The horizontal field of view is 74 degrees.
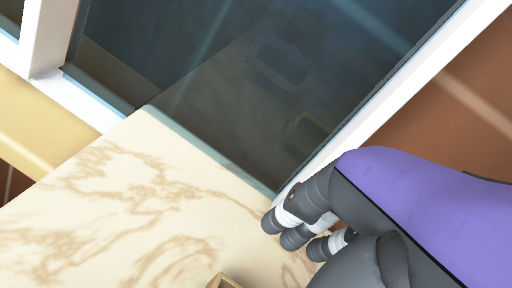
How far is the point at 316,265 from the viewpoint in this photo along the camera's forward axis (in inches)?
21.46

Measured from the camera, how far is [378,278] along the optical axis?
74 mm

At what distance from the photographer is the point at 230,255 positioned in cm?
47.3

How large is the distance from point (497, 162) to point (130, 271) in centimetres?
53.6

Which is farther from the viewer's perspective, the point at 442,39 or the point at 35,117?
the point at 35,117

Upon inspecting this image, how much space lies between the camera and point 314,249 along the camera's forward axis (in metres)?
0.200

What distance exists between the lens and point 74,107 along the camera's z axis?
56.1cm

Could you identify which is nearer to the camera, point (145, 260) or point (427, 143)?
point (145, 260)

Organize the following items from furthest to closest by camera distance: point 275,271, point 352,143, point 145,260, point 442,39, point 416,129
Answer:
1. point 416,129
2. point 275,271
3. point 352,143
4. point 145,260
5. point 442,39

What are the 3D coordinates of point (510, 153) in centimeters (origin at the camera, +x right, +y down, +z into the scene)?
(37.6, 1.4, 50.6)

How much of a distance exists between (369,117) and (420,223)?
36.6 cm

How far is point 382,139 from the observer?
1.819ft

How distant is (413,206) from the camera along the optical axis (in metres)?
0.077

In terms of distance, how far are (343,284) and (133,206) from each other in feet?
1.351

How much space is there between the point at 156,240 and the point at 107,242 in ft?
0.191

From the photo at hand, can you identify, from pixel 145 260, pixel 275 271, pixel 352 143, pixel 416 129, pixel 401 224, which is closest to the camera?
pixel 401 224

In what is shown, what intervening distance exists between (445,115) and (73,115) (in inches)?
22.89

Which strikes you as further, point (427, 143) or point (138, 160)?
point (427, 143)

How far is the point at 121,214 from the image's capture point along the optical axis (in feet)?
1.407

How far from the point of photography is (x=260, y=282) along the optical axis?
1.540 feet

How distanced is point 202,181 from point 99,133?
0.192 meters

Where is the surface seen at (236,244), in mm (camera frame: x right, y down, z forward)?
(-28, 144, 491)

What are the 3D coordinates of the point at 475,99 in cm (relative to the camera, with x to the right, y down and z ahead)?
(30.9, -6.3, 48.3)
